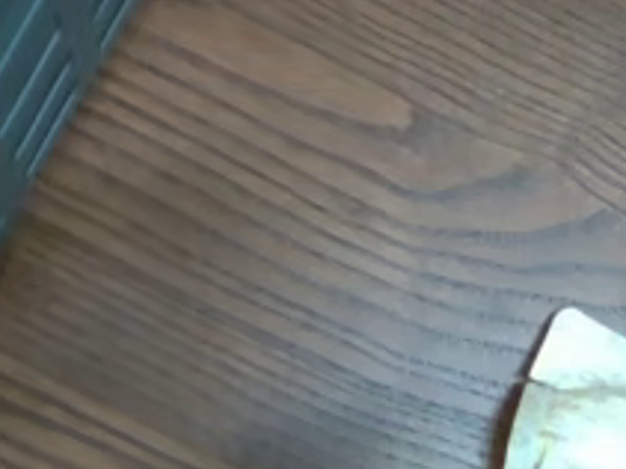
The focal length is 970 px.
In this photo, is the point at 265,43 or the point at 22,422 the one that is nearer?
the point at 22,422

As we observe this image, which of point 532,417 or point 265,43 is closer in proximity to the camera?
point 532,417

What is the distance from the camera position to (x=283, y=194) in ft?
0.979

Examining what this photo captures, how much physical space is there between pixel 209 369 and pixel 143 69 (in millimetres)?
93

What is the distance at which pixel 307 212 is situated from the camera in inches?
11.72

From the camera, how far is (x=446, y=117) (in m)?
0.305

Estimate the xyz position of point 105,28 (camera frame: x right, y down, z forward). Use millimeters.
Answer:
(-54, -54, 268)

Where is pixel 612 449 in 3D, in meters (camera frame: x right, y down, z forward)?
(0.087, 0.062, 0.269)

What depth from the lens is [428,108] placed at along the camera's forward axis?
12.01 inches

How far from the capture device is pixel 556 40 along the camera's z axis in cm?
31.1

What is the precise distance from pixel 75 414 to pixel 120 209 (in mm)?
62

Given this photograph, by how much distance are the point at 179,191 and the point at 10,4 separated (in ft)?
0.352

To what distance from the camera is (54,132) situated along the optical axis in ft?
0.904

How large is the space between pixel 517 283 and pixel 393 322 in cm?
4.1

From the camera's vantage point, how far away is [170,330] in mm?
290

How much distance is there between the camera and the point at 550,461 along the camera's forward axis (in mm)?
266

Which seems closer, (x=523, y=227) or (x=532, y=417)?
(x=532, y=417)

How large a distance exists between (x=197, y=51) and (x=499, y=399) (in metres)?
0.141

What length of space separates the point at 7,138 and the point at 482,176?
140mm

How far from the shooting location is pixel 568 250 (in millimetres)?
298

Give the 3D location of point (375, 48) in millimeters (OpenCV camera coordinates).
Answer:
(20, -57, 308)
